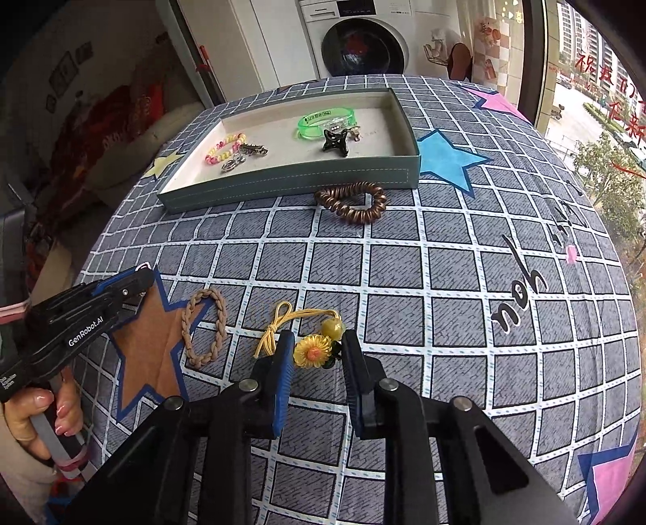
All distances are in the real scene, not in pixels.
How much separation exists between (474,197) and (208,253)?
252 millimetres

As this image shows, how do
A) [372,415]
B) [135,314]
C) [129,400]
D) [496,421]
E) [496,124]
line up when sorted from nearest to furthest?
[372,415]
[496,421]
[129,400]
[135,314]
[496,124]

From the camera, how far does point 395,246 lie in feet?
0.577

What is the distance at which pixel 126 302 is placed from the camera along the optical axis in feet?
0.701

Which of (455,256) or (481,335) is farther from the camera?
(455,256)

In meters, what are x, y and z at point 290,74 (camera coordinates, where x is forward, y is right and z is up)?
(1.162, -0.157, 1.243)

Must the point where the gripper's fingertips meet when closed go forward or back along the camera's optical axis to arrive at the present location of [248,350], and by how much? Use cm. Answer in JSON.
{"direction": "forward", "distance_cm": 3.0}

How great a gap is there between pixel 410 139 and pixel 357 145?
0.066m

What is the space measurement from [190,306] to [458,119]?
16.11 inches

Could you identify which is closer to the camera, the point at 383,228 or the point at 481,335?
the point at 481,335

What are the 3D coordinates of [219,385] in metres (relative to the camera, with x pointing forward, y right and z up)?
(0.151, -0.066, -0.075)

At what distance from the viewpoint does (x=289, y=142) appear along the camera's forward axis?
0.287 m

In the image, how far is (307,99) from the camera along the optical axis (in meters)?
0.314

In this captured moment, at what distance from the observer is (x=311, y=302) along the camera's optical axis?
0.556 feet

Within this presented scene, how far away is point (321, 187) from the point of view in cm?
21.9

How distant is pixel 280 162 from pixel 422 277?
205 millimetres

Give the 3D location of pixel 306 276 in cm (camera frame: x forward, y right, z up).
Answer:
(18.0, -0.7, -0.1)

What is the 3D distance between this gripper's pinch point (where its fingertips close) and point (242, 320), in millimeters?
70

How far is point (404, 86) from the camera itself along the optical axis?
1.189 feet

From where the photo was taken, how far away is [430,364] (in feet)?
0.427

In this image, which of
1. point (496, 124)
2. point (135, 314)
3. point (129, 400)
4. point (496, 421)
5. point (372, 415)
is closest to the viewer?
point (372, 415)

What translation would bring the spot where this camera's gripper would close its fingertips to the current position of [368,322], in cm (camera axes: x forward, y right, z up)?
(2.4, 3.2, 0.7)

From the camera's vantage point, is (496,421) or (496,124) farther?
(496,124)

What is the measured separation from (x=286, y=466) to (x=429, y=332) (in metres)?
0.121

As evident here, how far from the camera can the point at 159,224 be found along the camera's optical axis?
0.885ft

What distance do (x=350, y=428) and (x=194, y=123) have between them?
2.222 ft

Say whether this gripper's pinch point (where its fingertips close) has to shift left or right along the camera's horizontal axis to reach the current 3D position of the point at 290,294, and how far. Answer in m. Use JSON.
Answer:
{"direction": "left", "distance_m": 0.019}
